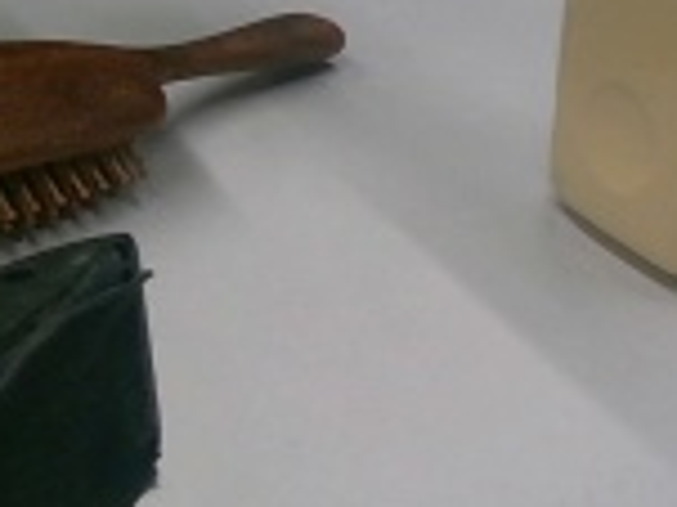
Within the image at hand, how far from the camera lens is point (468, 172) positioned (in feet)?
1.142

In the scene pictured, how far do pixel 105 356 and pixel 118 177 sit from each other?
257mm

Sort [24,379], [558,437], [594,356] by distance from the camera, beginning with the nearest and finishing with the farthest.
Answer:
[24,379], [558,437], [594,356]

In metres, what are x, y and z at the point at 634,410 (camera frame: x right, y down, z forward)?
(0.075, 0.040, 0.241)

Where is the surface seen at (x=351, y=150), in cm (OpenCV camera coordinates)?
(0.6, -3.8, 36.3)

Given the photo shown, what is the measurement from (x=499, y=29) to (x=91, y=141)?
23.0cm

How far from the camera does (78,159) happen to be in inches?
12.68

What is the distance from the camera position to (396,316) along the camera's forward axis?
0.915 ft

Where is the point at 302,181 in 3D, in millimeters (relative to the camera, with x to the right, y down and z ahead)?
(-11, -25, 344)

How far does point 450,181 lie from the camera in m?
0.342

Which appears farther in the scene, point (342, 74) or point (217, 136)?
point (342, 74)

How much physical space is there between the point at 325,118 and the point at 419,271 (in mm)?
111

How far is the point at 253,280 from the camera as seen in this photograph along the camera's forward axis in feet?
0.971

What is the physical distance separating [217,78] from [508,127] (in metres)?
0.124

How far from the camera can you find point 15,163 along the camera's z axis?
0.301 meters

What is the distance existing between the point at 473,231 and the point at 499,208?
0.055ft

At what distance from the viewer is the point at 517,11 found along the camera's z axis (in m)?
0.490

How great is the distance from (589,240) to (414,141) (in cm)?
8.9

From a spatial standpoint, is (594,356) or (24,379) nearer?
(24,379)

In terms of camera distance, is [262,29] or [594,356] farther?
[262,29]

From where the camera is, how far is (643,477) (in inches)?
8.72

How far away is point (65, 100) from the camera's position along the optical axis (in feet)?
1.016

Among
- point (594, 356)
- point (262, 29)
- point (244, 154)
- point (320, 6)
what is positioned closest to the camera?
point (594, 356)
